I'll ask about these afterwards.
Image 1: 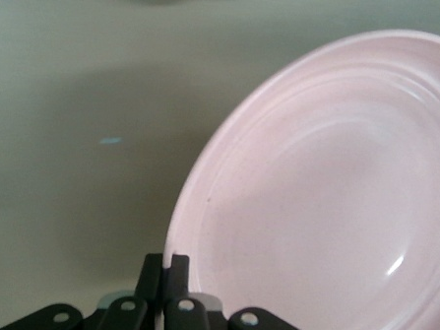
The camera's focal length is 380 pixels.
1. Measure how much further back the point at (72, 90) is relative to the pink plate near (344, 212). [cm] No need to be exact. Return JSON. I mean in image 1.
{"value_cm": 9}
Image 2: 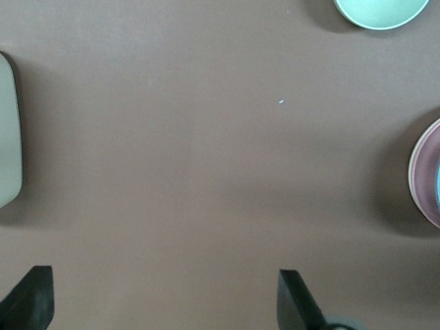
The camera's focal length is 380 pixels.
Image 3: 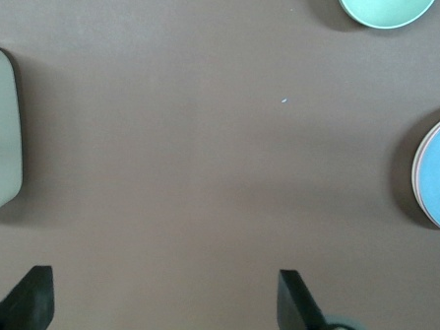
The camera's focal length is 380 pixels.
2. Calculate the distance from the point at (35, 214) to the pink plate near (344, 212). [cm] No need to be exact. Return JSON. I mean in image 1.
{"value_cm": 27}
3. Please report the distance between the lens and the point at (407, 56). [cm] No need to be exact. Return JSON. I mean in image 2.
{"value_cm": 58}
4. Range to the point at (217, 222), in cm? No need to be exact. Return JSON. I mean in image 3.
{"value_cm": 63}
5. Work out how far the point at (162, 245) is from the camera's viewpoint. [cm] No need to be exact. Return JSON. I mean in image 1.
{"value_cm": 39}
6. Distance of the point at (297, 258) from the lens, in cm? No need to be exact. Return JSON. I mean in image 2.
{"value_cm": 65}
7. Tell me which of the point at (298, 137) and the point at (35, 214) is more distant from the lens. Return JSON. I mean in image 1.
{"value": "point at (35, 214)"}
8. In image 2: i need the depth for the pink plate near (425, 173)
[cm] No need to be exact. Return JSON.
{"value_cm": 60}
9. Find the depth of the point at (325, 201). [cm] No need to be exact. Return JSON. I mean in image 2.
{"value_cm": 63}
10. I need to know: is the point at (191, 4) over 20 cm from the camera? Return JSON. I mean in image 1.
{"value": true}
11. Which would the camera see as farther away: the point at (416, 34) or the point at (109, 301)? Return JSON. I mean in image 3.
{"value": "point at (109, 301)"}
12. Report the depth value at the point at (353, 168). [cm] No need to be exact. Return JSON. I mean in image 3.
{"value_cm": 62}
